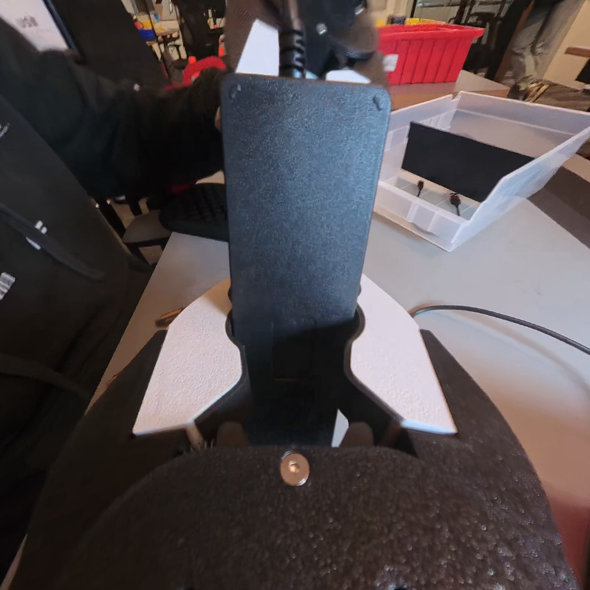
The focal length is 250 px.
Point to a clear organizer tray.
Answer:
(478, 153)

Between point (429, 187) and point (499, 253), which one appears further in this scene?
point (429, 187)

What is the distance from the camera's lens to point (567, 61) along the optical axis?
3589mm

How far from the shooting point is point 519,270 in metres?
0.294

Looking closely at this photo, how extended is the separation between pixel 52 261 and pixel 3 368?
9.9 cm

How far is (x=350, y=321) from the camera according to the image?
9.3 cm

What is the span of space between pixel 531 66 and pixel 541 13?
392 millimetres

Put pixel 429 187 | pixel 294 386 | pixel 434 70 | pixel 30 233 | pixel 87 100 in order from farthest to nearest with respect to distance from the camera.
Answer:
pixel 434 70
pixel 429 187
pixel 87 100
pixel 30 233
pixel 294 386

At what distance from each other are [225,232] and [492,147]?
0.380 meters

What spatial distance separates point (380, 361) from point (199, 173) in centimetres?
36.1

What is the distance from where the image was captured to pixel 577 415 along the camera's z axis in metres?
0.192

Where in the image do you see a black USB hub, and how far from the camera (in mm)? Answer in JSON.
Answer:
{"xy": [303, 191], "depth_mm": 74}

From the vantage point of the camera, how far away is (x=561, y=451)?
0.177 m

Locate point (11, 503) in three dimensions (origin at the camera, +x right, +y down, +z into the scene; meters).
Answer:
(-0.210, 0.154, 0.183)

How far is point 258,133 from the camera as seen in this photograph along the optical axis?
0.067m

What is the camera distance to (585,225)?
349 mm

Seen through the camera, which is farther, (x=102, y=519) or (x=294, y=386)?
(x=294, y=386)

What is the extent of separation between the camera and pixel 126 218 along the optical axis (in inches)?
64.81

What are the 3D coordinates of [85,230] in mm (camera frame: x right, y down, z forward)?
(-219, -67, 259)
